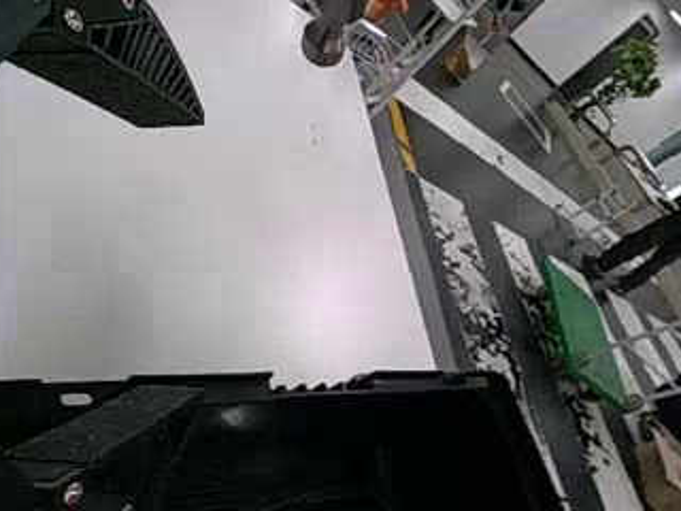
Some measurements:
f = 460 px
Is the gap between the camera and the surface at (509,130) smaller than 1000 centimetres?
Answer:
yes
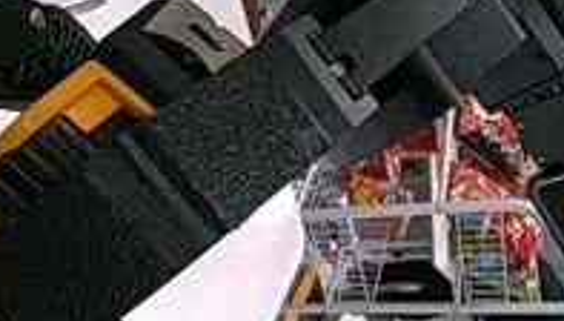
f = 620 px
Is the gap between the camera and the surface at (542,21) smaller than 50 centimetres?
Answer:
yes
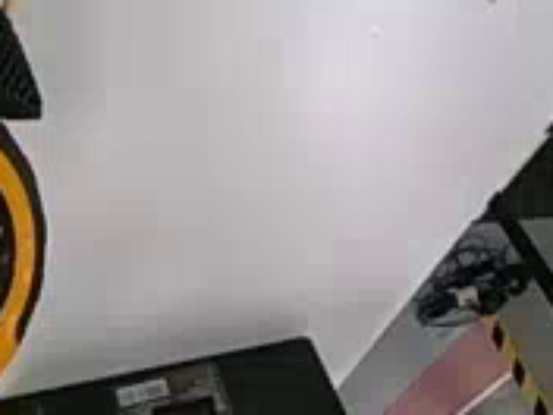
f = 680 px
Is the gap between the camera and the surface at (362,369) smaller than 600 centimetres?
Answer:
yes
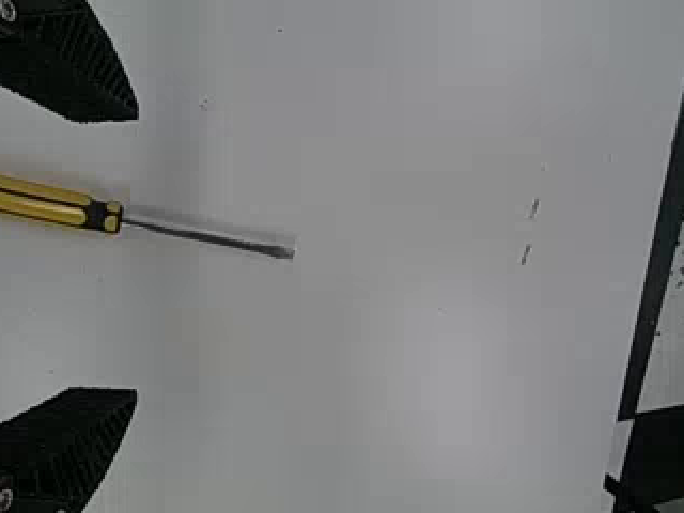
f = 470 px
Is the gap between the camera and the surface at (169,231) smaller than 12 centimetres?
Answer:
no
